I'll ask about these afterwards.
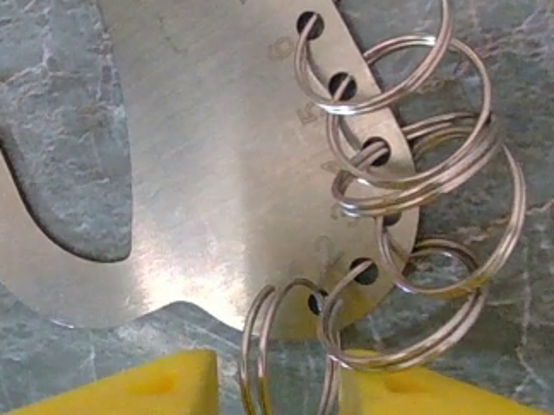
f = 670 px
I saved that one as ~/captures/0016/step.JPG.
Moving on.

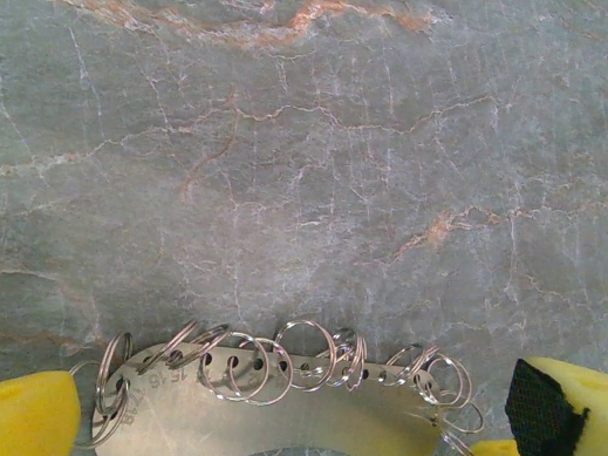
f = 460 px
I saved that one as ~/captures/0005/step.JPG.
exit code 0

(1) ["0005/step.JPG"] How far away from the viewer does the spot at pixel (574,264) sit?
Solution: 11.5 inches
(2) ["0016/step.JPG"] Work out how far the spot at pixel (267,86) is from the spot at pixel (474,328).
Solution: 1.8 inches
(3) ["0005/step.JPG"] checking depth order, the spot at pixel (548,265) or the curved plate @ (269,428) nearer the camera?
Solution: the curved plate @ (269,428)
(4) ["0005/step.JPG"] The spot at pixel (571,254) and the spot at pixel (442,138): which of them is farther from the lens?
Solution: the spot at pixel (571,254)
